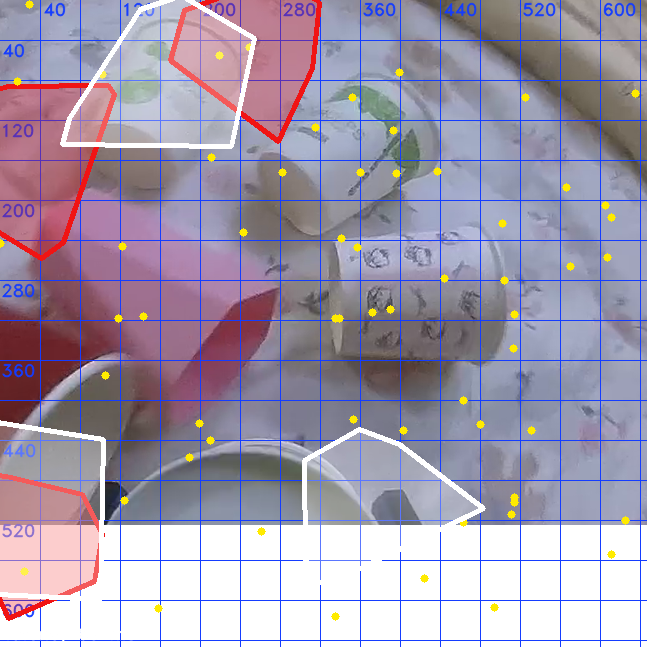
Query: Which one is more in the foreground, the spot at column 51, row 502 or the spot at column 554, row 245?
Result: spot at column 51, row 502
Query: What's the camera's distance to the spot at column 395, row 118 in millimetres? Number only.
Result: 262
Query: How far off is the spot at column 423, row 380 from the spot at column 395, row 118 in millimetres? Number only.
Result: 134
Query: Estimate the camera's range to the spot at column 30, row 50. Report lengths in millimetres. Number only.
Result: 311
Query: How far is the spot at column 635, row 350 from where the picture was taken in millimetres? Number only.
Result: 308
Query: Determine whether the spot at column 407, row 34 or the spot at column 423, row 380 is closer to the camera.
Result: spot at column 423, row 380
